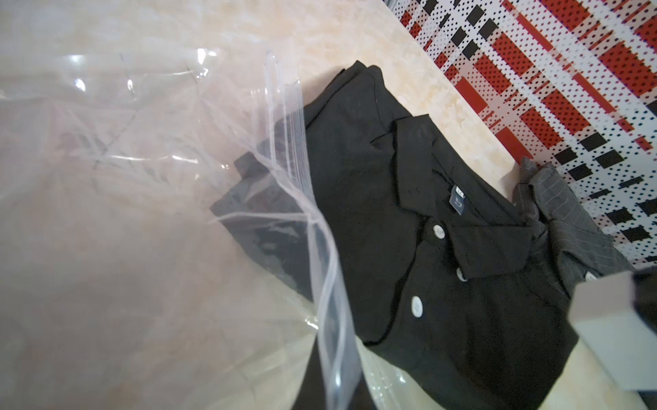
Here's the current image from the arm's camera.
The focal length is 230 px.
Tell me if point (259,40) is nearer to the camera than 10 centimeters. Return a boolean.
false
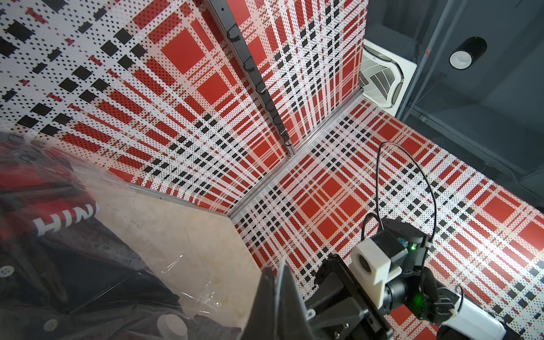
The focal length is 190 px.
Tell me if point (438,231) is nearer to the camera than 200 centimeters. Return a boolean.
true
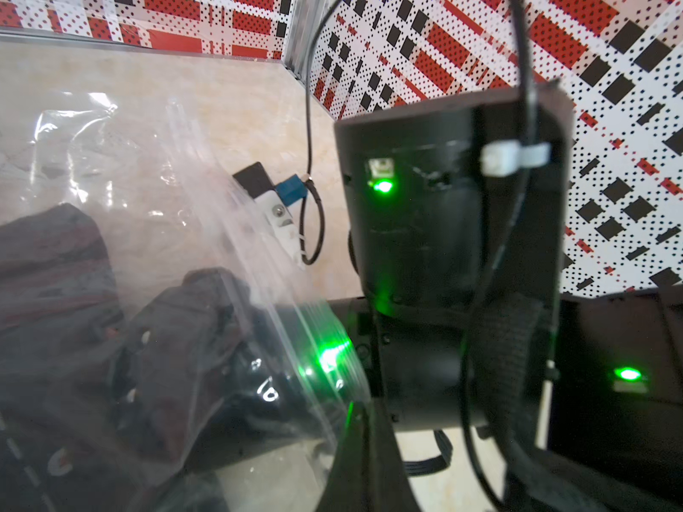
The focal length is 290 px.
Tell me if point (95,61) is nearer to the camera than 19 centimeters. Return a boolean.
false
